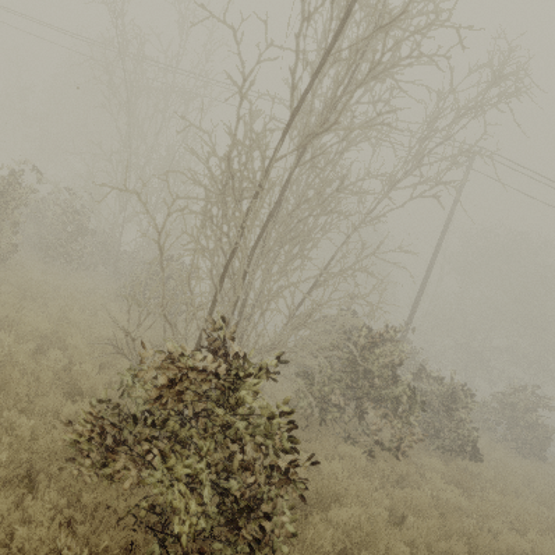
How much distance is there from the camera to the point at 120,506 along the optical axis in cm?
489

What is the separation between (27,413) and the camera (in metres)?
6.47

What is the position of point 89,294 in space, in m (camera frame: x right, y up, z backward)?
(-7.28, -0.62, -17.04)

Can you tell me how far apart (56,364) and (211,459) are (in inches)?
220

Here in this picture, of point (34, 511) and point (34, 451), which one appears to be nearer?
point (34, 511)

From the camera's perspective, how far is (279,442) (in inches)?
184

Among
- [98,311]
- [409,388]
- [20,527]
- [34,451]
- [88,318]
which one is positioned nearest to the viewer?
[20,527]

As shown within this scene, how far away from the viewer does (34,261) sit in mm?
17311

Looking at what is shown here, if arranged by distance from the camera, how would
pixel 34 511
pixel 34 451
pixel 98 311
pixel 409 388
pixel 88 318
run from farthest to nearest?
pixel 98 311 > pixel 88 318 > pixel 409 388 > pixel 34 451 > pixel 34 511

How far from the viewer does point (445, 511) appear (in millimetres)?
9657

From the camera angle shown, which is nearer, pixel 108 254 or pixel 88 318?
pixel 88 318

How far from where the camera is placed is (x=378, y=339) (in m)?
11.5

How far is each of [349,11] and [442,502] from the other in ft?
31.6

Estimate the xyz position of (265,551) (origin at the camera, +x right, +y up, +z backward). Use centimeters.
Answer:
(-14, -279, -481)

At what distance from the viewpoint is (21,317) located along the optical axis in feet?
31.4

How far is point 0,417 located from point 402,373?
1948 centimetres

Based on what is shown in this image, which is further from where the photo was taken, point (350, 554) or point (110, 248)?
point (110, 248)

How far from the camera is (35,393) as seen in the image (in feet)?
23.8

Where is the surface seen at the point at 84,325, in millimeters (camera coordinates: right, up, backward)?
(-5133, -1234, -11724)

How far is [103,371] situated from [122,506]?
5.11m

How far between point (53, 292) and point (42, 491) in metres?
11.7
